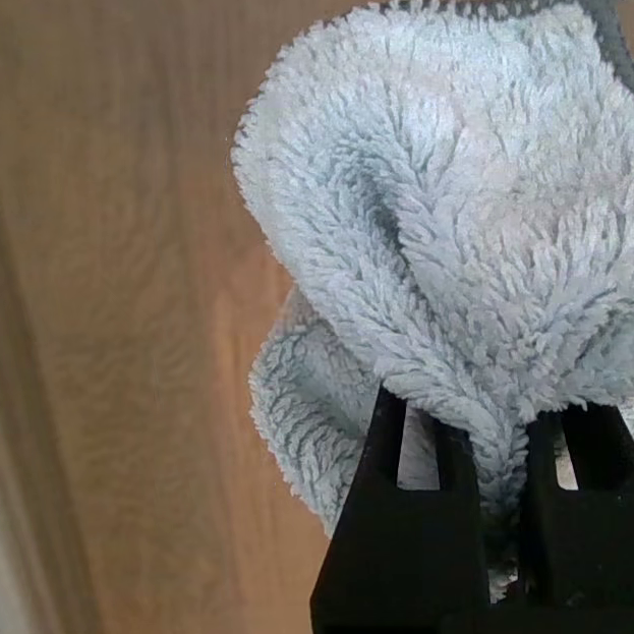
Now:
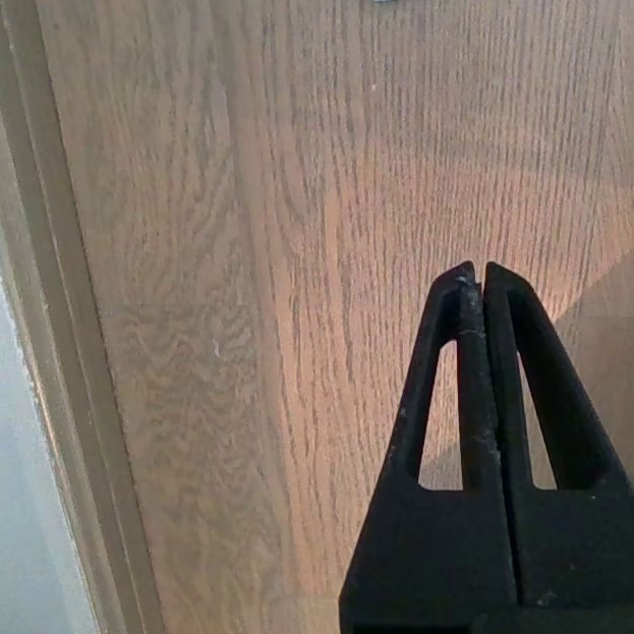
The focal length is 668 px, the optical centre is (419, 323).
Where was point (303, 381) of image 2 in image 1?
[244, 406]
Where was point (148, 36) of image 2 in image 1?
[80, 69]
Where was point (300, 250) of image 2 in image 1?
[241, 283]
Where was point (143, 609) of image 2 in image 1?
[83, 624]
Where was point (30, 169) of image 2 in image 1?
out of view
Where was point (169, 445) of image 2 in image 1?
[107, 467]
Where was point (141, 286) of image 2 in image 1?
[77, 316]
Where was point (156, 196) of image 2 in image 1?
[91, 229]
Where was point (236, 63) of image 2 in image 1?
[174, 100]
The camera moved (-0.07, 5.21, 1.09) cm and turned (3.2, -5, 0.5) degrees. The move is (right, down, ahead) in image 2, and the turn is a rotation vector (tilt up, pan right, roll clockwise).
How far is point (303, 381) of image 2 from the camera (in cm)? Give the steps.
Match in image 1: (244, 406)
Lens distortion: small
Without the rotation = (244, 406) rotated by (-3.2, 5, -0.5) degrees = (305, 444)
Shift in y = 444 − 381 = 63 px
Pixels from centre = 444 − 323 = 121 px
Depth = (focal length × move down − pixels from centre × move ahead) ÷ shift = (668 × 5.21 − 121 × 1.09) ÷ 63 = (3480.28 − 131.89) ÷ 63 = 3348.39 ÷ 63 = 53.1 cm
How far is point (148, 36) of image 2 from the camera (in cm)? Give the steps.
Match in image 1: (80, 69)
Lens distortion: small
Without the rotation = (80, 69) rotated by (-3.2, 5, -0.5) degrees = (154, 122)
Shift in y = 122 − 36 = 86 px
Pixels from centre = 122 − 323 = -201 px
Depth = (focal length × move down − pixels from centre × move ahead) ÷ shift = (668 × 5.21 − (-201) × 1.09) ÷ 86 = (3480.28 − (-219.09)) ÷ 86 = 3699.37 ÷ 86 = 43.0 cm
